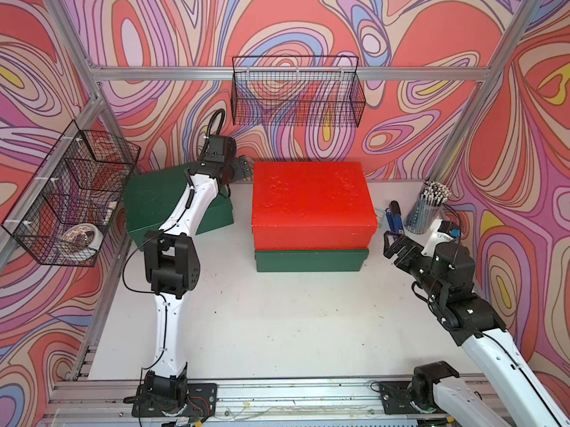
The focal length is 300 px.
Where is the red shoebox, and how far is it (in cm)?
(293, 208), 83.0 cm
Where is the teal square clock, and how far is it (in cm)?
(381, 219), 107.9 cm
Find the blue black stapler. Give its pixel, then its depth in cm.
(393, 215), 107.6 cm
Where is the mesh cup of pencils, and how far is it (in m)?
(423, 215), 1.004 m
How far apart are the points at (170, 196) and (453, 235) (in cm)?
82.9
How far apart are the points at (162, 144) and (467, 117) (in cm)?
106.5
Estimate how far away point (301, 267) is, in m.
0.960
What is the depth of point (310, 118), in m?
1.063
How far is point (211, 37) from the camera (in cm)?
86.0
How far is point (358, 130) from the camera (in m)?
1.100
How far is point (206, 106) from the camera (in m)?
1.016
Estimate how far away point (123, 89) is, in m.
0.961
